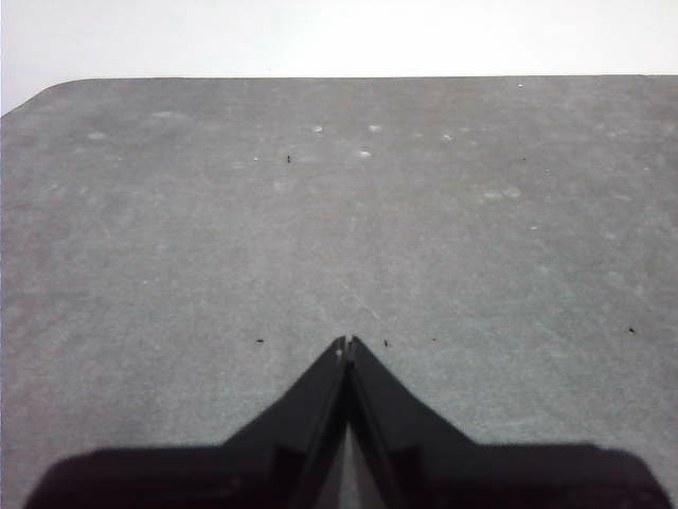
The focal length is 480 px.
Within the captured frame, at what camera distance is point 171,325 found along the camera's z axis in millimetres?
291

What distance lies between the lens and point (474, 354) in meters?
0.272

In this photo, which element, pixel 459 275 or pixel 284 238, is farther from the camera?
pixel 284 238

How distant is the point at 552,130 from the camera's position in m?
0.537

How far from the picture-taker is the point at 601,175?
17.69 inches

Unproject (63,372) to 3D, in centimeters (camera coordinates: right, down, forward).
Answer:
(-15.4, 6.4, 26.2)

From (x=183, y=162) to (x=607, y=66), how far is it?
62.0 centimetres

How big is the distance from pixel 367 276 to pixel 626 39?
0.616m

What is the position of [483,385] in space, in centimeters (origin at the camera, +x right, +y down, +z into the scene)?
(7.2, 6.9, 25.4)

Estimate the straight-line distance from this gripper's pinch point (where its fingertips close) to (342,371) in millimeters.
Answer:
22

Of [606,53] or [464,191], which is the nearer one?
[464,191]

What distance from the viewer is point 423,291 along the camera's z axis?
0.315 metres

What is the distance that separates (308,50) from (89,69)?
12.28 inches

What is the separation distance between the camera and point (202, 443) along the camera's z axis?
0.747 feet

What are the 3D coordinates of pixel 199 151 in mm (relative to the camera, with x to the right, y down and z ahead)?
(-151, -107, 493)

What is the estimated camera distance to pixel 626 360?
26.9 cm

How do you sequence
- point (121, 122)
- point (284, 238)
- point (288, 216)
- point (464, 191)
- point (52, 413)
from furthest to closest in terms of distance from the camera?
1. point (121, 122)
2. point (464, 191)
3. point (288, 216)
4. point (284, 238)
5. point (52, 413)

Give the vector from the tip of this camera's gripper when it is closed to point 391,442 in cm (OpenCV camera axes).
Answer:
(0.7, 0.4, -5.4)

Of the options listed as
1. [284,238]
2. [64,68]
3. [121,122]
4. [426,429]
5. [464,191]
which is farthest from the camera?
[64,68]

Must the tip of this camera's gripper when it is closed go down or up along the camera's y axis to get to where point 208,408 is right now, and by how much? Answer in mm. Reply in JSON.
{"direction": "down", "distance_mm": 51}

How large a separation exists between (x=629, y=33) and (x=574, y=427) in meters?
0.665

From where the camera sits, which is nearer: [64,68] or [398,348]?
[398,348]

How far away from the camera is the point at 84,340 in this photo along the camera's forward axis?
280 millimetres

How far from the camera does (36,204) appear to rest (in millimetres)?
406

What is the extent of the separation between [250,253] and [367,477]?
267mm

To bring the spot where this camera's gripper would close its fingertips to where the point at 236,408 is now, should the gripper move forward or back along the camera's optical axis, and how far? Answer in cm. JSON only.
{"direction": "forward", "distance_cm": 11.1}

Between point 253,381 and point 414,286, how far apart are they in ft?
0.402
